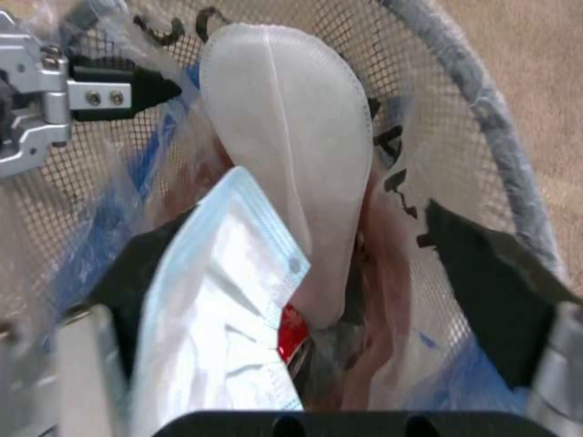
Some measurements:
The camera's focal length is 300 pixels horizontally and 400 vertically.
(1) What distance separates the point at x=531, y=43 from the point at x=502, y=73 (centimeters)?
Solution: 10.2 cm
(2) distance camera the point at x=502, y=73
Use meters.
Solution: 0.599 m
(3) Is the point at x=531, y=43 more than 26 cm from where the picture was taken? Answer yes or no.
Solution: yes
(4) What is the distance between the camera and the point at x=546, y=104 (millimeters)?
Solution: 594 mm
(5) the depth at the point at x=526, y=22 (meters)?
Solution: 0.639 m
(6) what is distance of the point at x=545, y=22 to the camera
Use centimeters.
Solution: 64.5 cm
